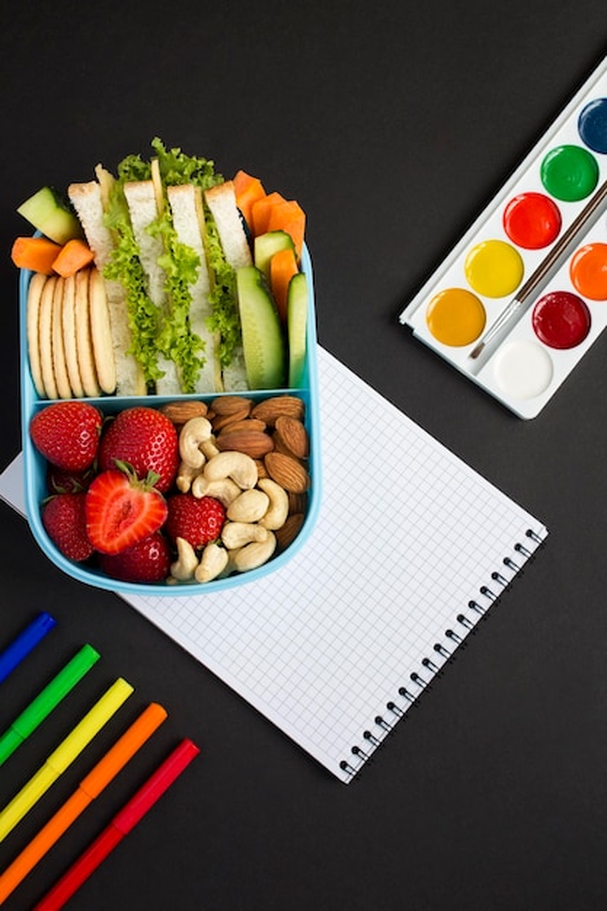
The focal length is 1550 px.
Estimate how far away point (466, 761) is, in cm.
73.7
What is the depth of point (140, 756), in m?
0.730
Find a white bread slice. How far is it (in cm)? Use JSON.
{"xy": [115, 290], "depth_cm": 67.6}
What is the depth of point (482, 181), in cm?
75.7
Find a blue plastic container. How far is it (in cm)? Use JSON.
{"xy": [153, 402], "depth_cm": 67.6}
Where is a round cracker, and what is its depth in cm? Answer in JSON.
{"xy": [102, 332], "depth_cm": 66.3}
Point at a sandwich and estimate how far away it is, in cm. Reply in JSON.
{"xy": [168, 272], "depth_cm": 66.2}
